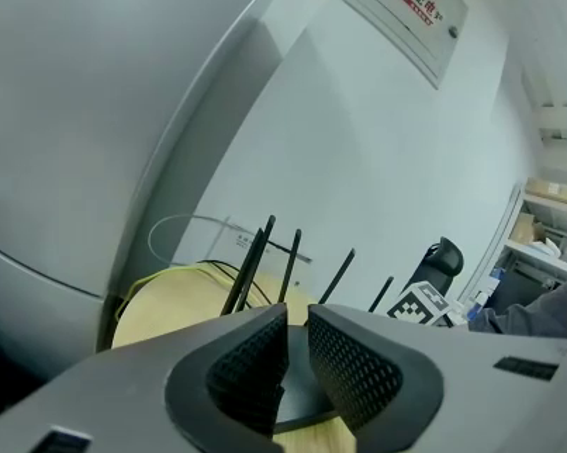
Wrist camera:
Operator: Report the depth value at the point at [306, 242].
Robot: 27.7 inches
Operator: If you measured from the camera, would the antennas located at [252, 260] or the point at [427, 172] be closer?
Robot: the antennas located at [252, 260]
Operator: How far is the point at [179, 34] away from the antennas located at [252, 260]?
Robot: 11.7 inches
Operator: What is the Euclidean distance between the point at [322, 237] and the point at [370, 237]?
Robot: 7.6 inches
Operator: What's the camera's distance to the point at [393, 262]?
Robot: 32.1 inches
Operator: Less than 20 inches between the lens and the point at [359, 270]?
Robot: no
